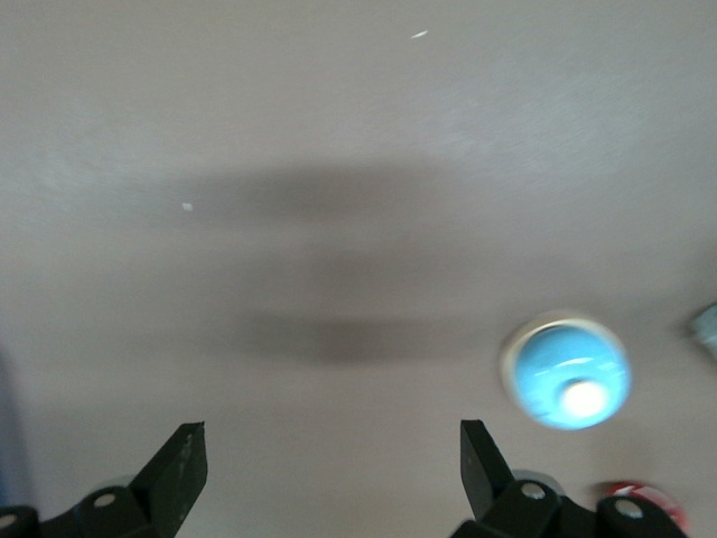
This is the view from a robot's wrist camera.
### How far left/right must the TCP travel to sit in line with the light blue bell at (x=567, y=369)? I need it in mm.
119mm to the right.

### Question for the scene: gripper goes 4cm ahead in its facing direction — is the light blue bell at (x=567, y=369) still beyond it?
Yes.

